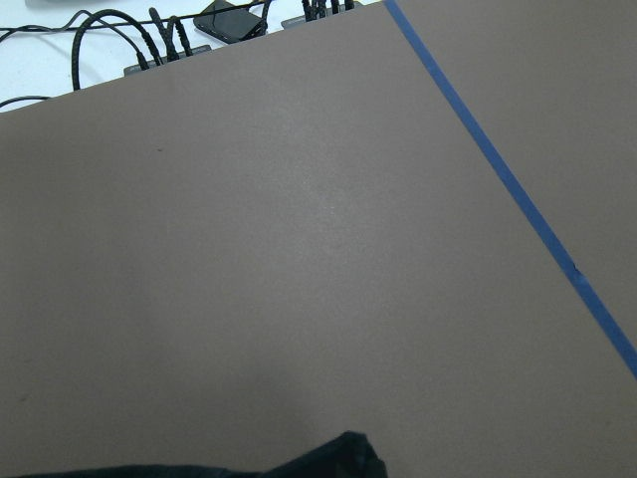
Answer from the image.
does the spot at pixel (517, 301) sit closer to the lens than the spot at pixel (158, 71) does
Yes or no? yes
How much distance lies between the spot at pixel (68, 128) and the spot at pixel (195, 217), point to point? Answer in centimeters. Tell me briefly. Best guess: 12.6 cm.
I want to know how far the spot at pixel (68, 128) is from the camera. Answer in centimeters. Tell me briefly. It's 33.6 cm away.
Give me the depth of the spot at pixel (234, 159). Answer in centimeters. Tell me briefly. Its depth is about 32.4 cm.
